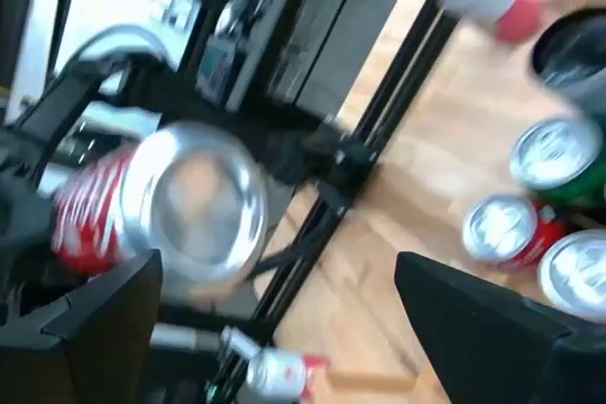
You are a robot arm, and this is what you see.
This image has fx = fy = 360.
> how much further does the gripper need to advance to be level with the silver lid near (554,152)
6.2 in
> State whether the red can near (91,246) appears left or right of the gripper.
left
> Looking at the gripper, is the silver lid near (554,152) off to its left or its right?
right
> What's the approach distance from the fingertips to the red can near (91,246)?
2.1 in
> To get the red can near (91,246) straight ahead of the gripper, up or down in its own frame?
down
